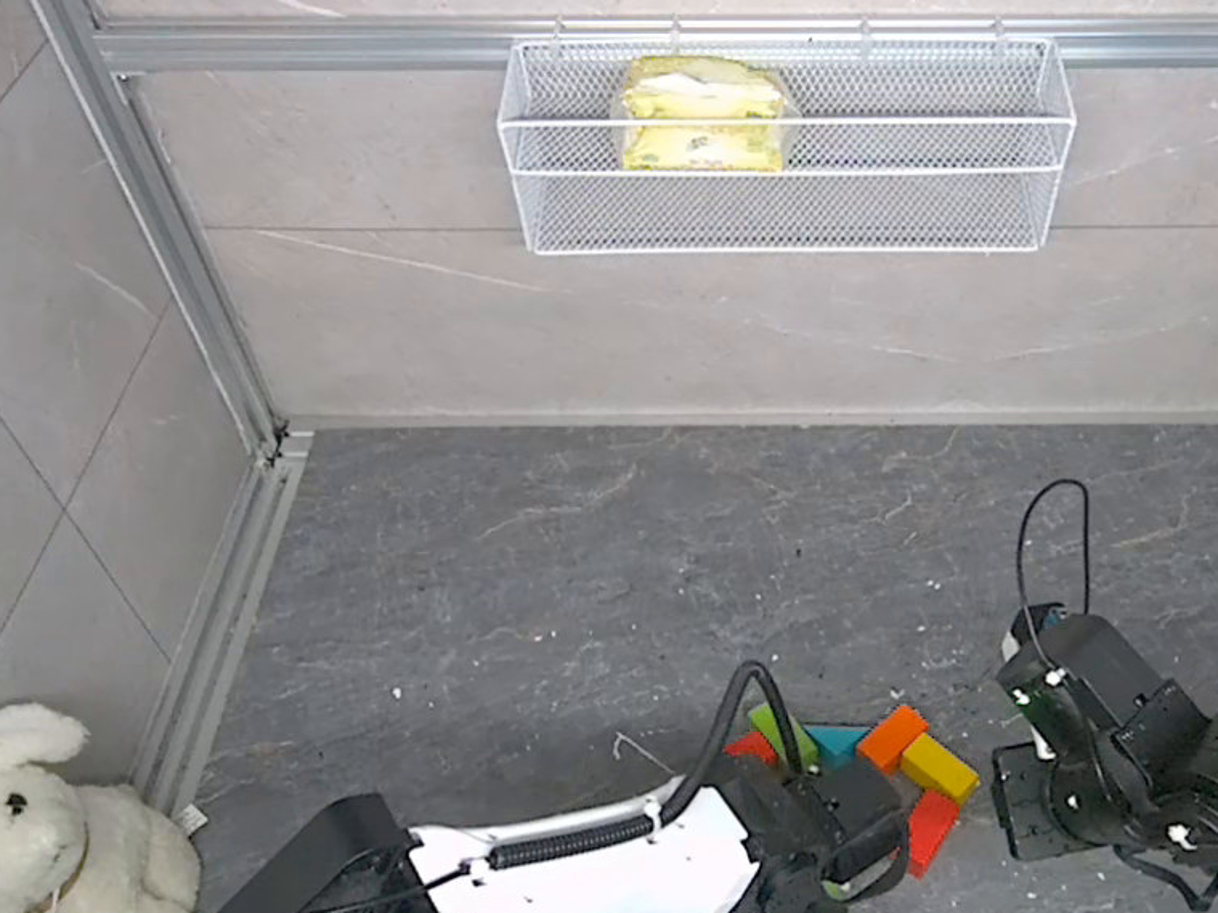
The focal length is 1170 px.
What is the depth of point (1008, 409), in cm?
126.8
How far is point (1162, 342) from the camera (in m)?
1.193
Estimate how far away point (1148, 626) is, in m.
1.076
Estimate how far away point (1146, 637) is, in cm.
106.7
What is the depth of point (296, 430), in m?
1.264
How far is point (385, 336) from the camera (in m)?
1.189
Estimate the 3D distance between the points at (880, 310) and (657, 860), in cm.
72.9
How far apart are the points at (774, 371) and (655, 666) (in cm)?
34.9
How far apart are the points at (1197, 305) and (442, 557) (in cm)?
78.3
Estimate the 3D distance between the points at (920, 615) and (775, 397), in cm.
30.7
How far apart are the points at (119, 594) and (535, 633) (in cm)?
35.9
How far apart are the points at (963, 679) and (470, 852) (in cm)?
62.1
